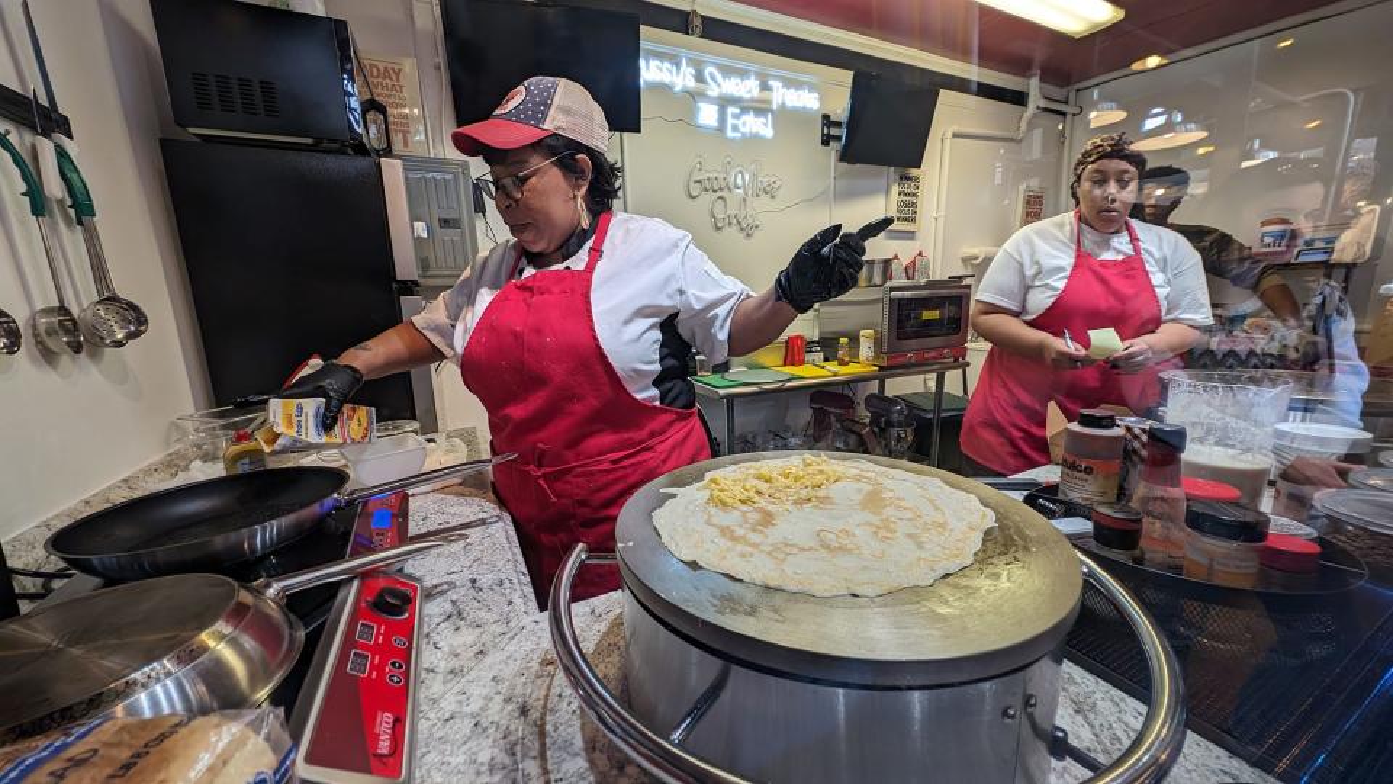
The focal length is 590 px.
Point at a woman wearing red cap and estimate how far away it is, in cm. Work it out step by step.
Pixel: (582, 330)
Opposite edges: (543, 604), (600, 108)
Span in pixels = √((600 - 543)² + (604 - 108)²) = 499 px
True span ≈ 75.7 cm
Distance = focal length · true span / span in pixels = 590 · 75.7 / 499 = 89.5 cm
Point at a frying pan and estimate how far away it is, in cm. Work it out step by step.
Pixel: (218, 519)
Opposite edges: (52, 553), (510, 458)
Span in pixels = √((510 - 52)² + (553 - 458)²) = 468 px
True span ≈ 45.6 cm
Distance = focal length · true span / span in pixels = 590 · 45.6 / 468 = 57.5 cm
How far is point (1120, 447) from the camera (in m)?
0.690
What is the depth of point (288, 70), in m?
1.145
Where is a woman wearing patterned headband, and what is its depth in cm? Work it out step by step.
Pixel: (1078, 302)
Opposite edges: (991, 468), (1145, 160)
Span in pixels = √((1145 - 991)² + (468 - 160)²) = 344 px
True span ≈ 73.0 cm
Distance = focal length · true span / span in pixels = 590 · 73.0 / 344 = 125.2 cm
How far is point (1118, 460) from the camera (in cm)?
68.8
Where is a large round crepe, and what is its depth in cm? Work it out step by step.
Pixel: (827, 527)
Opposite edges: (653, 524), (993, 524)
Span in pixels = 993 - 653 = 340 px
True span ≈ 30.1 cm
Distance = focal length · true span / span in pixels = 590 · 30.1 / 340 = 52.2 cm
